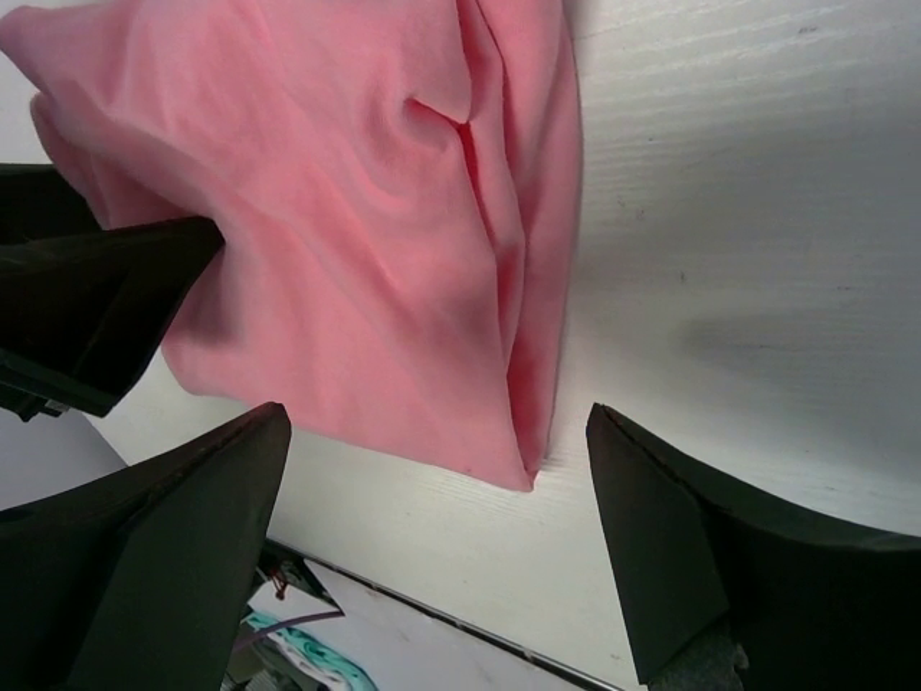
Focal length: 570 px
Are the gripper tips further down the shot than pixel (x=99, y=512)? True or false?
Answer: False.
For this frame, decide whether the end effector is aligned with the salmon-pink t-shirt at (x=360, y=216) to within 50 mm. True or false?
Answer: True.
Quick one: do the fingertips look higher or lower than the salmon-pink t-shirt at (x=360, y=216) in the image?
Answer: Lower.
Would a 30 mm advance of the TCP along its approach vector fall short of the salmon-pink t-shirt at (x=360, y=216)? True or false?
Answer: True.
